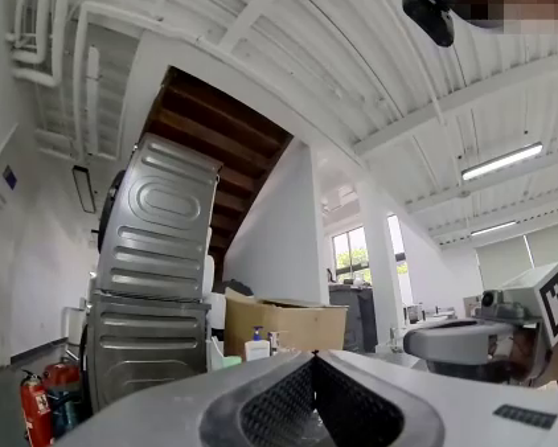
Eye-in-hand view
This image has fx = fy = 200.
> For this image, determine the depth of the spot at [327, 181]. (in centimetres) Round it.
About 318 centimetres.
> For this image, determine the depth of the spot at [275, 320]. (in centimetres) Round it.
About 82 centimetres.
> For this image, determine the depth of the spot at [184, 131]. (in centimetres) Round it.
About 167 centimetres.
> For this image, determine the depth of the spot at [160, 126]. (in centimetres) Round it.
About 160 centimetres.
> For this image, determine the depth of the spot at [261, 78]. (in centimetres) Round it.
About 139 centimetres.
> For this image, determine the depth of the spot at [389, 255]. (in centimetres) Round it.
About 184 centimetres.
